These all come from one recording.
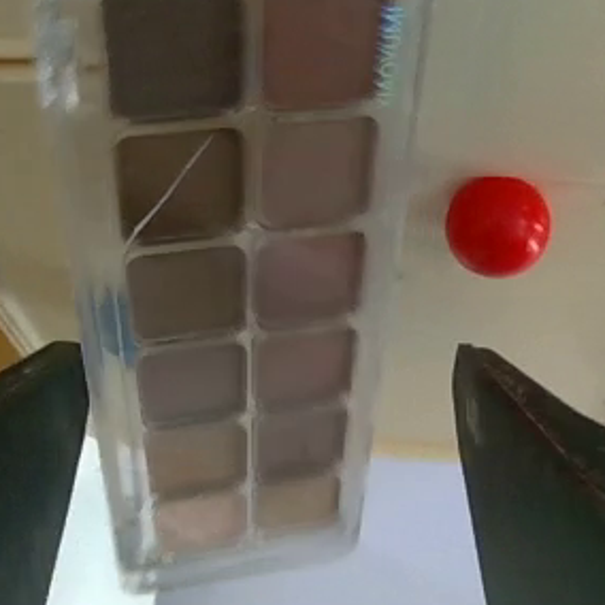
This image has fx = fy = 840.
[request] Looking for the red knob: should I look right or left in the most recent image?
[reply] right
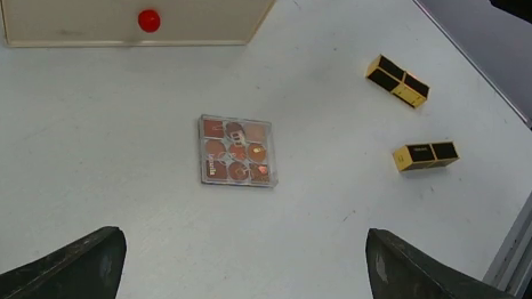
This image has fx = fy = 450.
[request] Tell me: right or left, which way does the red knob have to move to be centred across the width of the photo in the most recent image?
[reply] right
